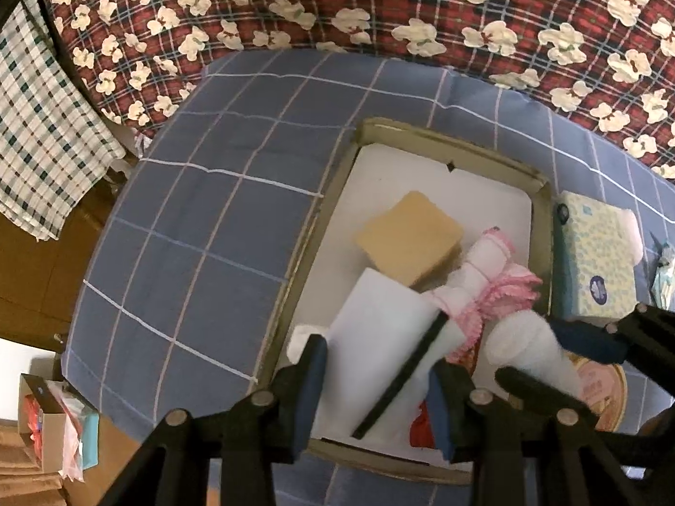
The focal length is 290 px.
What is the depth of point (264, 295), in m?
0.245
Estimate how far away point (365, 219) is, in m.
0.264
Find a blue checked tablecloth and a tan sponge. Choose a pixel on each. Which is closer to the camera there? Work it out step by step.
Blue checked tablecloth: at (196, 237), depth ≈ 25.9 cm
Tan sponge: at (409, 238), depth ≈ 20.5 cm
Comparison: 20.5 < 25.9
Closer: tan sponge
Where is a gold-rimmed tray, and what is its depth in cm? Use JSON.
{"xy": [542, 223], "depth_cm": 24.2}
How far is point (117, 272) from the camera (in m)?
0.242
